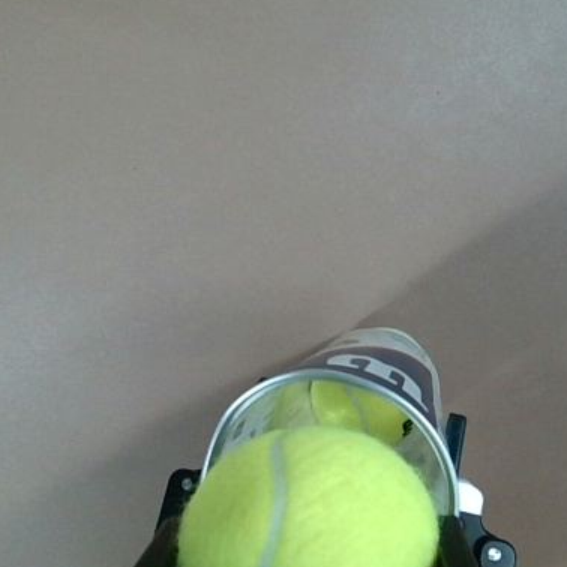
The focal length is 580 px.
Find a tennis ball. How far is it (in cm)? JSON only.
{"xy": [308, 551], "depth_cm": 11.3}
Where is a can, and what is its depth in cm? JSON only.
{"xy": [378, 381], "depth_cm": 18.1}
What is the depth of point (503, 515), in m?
0.397
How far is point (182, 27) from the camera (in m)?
0.327
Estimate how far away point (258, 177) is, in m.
0.345
